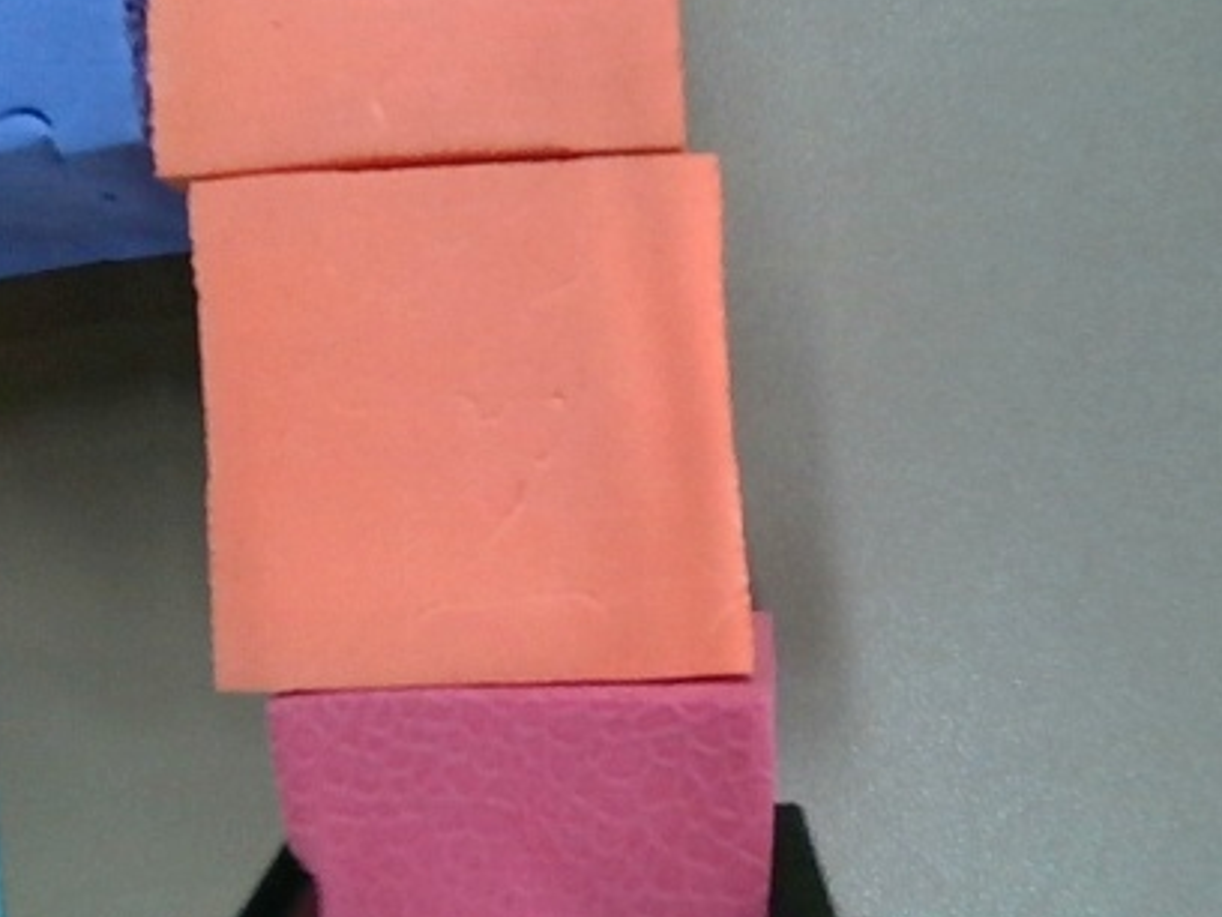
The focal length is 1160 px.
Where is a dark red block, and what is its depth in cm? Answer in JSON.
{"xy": [528, 909], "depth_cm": 13.2}
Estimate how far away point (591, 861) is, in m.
0.13
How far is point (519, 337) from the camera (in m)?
0.13
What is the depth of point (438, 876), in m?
0.13
